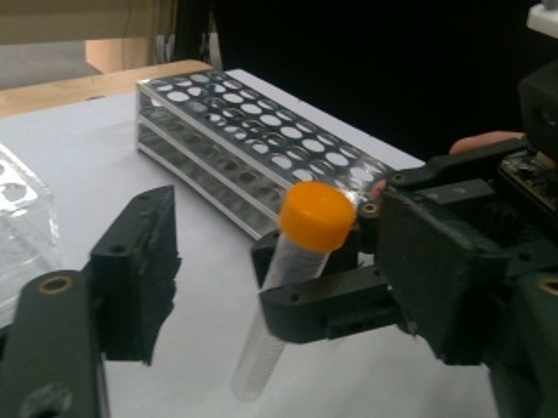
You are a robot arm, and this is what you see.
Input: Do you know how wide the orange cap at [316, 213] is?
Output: 2.0 centimeters
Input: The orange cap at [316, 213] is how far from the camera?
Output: 10.7 centimeters
